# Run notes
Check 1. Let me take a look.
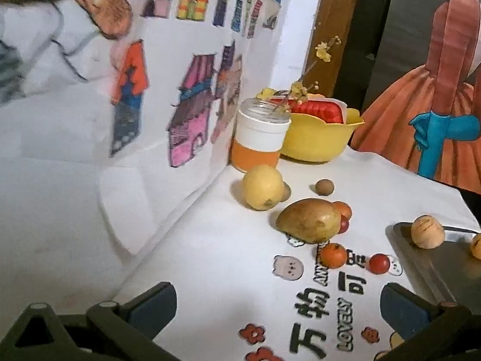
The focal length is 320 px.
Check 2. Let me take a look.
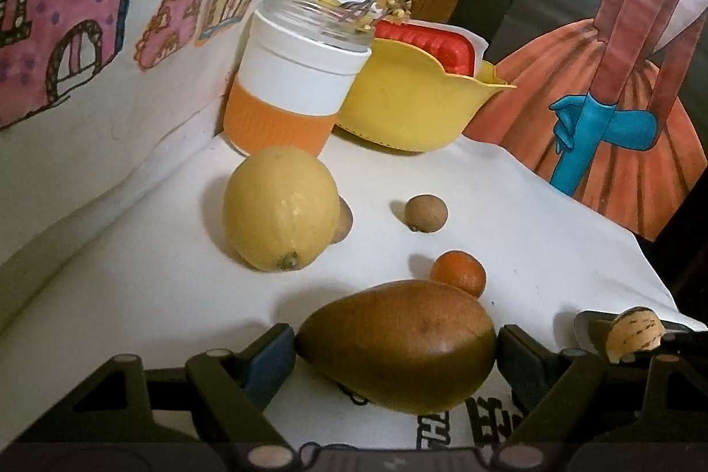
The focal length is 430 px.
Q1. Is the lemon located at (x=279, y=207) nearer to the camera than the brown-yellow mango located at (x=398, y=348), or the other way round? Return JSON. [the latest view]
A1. {"result": "brown-yellow mango"}

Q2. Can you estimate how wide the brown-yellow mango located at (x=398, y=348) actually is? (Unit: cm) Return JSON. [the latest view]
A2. {"result_cm": 4.7}

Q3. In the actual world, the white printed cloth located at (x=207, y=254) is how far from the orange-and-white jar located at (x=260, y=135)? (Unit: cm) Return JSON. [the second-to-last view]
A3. {"result_cm": 22.2}

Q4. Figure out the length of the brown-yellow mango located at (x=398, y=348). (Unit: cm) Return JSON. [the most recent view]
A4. {"result_cm": 6.9}

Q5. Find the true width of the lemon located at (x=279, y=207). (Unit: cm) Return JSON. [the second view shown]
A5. {"result_cm": 5.5}

